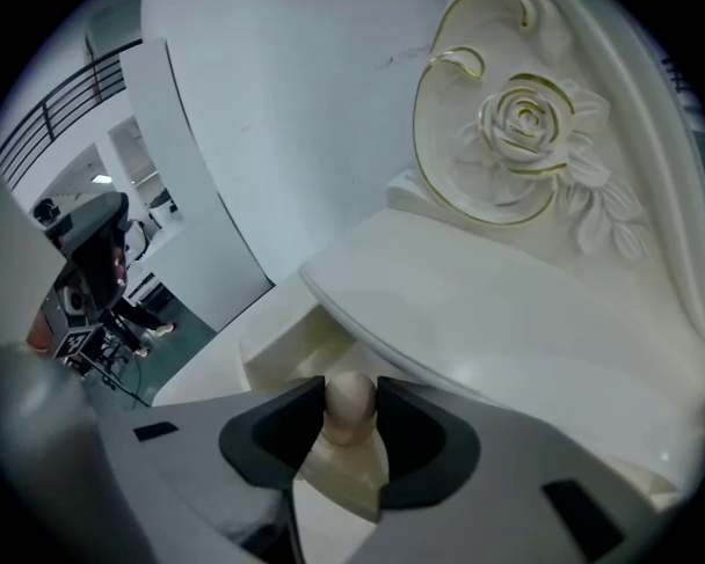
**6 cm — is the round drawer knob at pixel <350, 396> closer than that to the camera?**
No.

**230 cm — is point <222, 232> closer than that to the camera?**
Yes.

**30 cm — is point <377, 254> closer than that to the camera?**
Yes.

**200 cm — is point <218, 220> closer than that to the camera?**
Yes.

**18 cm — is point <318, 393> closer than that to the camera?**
Yes.

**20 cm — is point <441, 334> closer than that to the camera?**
Yes.

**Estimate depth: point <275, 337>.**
12.9 cm.

